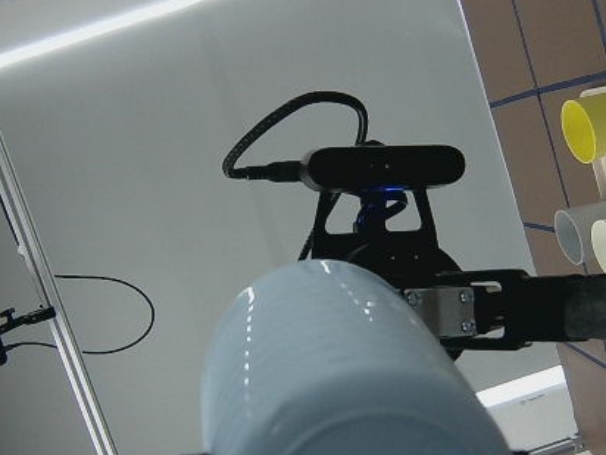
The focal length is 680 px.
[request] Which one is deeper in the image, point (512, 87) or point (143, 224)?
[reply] point (143, 224)
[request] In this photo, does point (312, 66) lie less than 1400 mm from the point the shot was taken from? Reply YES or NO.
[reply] NO
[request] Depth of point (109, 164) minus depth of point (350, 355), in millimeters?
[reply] 2230
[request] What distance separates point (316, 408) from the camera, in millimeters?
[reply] 122
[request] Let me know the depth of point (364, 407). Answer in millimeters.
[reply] 122
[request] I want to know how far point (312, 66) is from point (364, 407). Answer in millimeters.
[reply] 2303
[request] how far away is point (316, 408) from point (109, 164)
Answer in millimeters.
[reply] 2352
